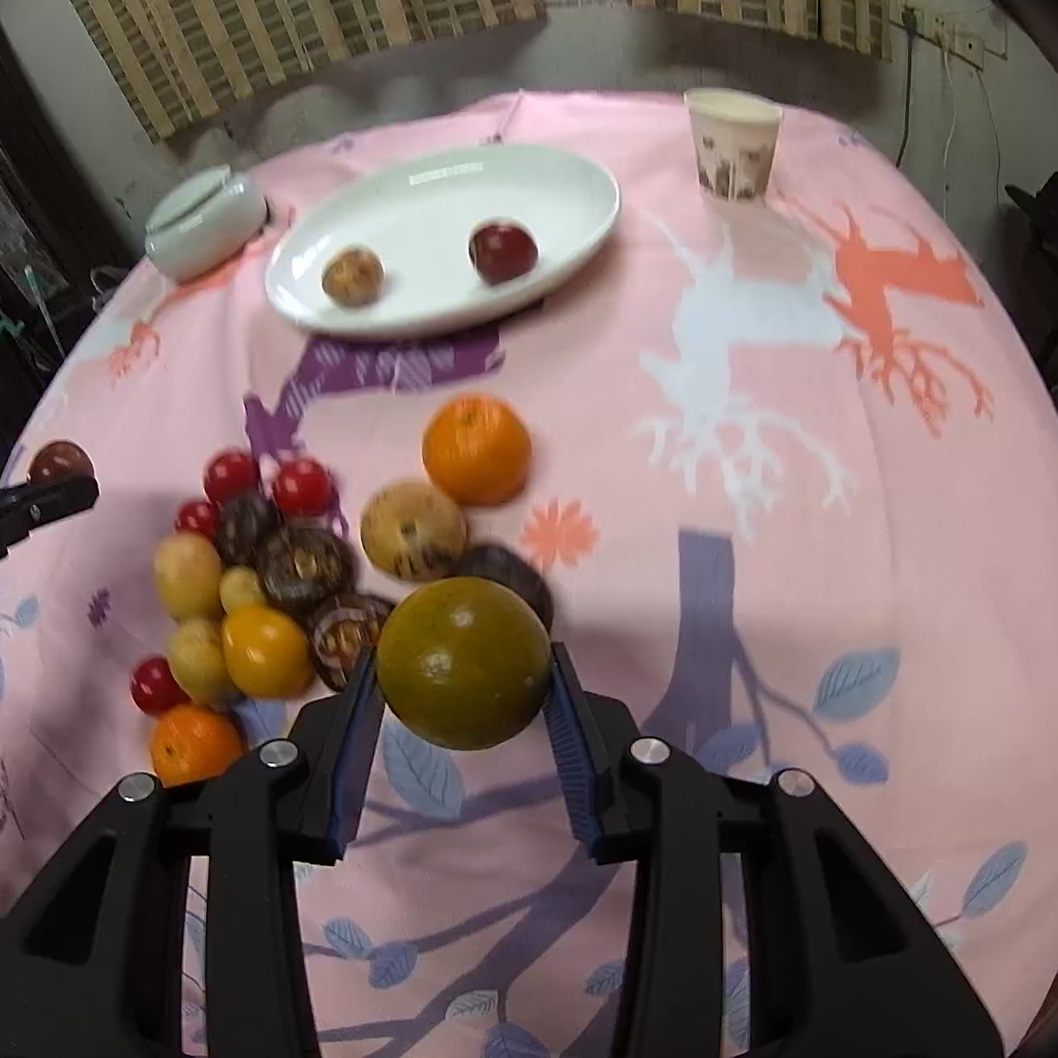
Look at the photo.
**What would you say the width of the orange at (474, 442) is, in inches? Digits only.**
1.8

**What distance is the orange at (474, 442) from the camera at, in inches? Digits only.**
7.8

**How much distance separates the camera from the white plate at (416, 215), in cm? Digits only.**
34.6

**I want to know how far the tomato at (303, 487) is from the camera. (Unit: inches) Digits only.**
9.0

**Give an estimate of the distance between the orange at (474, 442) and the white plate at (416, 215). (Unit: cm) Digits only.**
27.0

